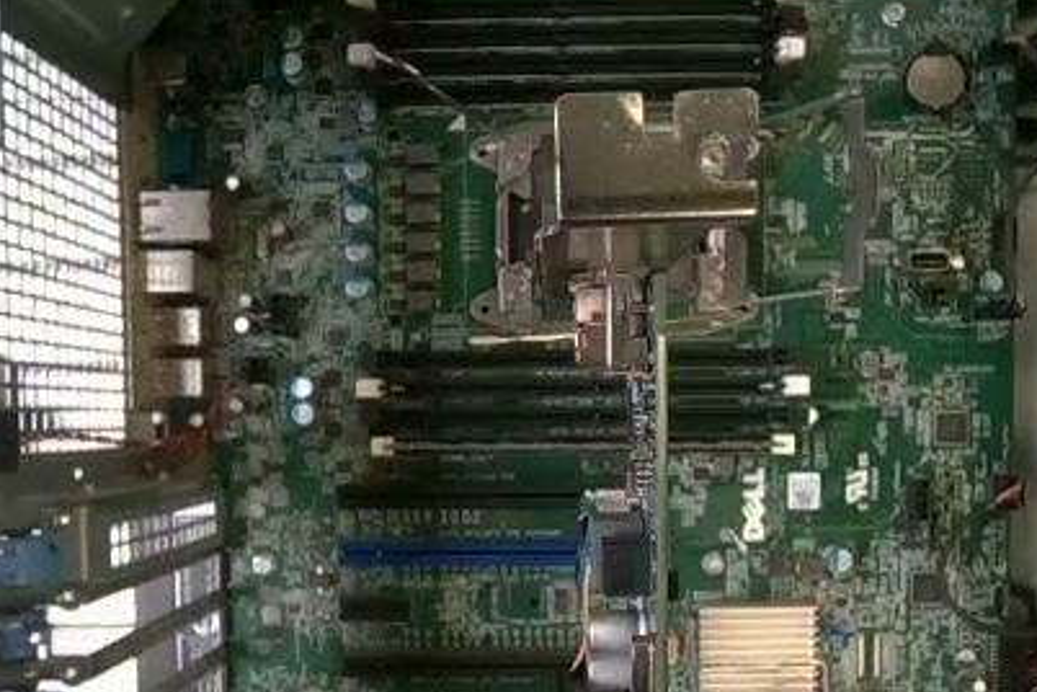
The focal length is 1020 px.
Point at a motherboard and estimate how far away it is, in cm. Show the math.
Position in the image: (434, 437)
Edge pixels: (217, 422), (1008, 399)
Span in the image = sqrt((1008 - 217)**2 + (422 - 399)**2) = 791 px
Real span ~ 28.4 cm
Depth = focal length * real span / span in the image = 1020 * 28.4 / 791 = 36.6 cm
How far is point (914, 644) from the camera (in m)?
0.364
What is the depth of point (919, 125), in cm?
35.4
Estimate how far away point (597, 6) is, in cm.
35.5
